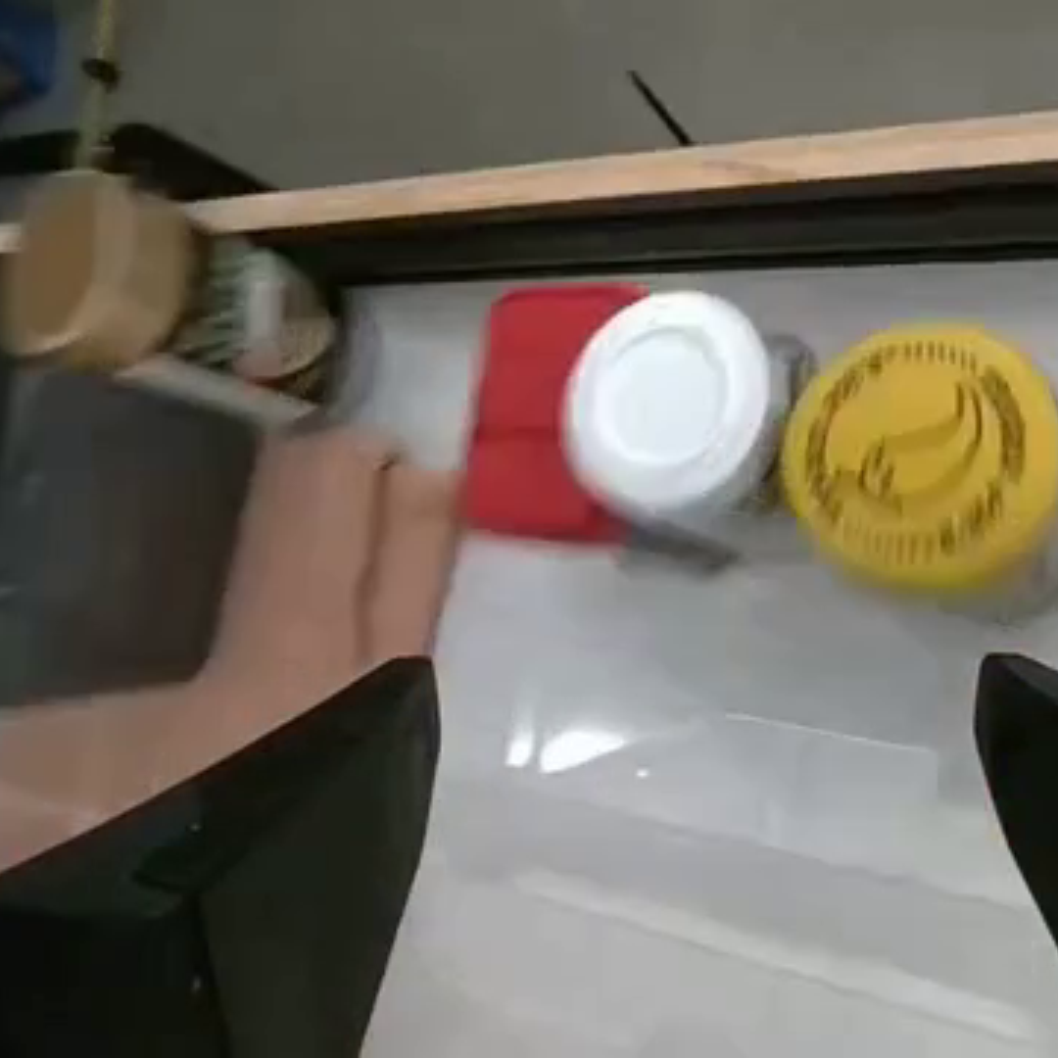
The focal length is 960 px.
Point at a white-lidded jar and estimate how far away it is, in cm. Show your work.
Location: (683, 383)
Edge pixels: (652, 530), (702, 292)
Apparent size = √((702 - 652)² + (530 - 292)²) = 243 px
Real size ≈ 5.1 cm
Depth = focal length × real size / apparent size = 960 × 5.1 / 243 = 20.1 cm
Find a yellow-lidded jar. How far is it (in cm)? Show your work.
Location: (924, 459)
Edge pixels: (934, 327), (934, 595)
Apparent size = 595 - 327 = 268 px
Real size ≈ 4.8 cm
Depth = focal length × real size / apparent size = 960 × 4.8 / 268 = 17.2 cm
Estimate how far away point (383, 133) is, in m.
1.67
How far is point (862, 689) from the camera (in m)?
0.28
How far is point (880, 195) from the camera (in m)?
0.28
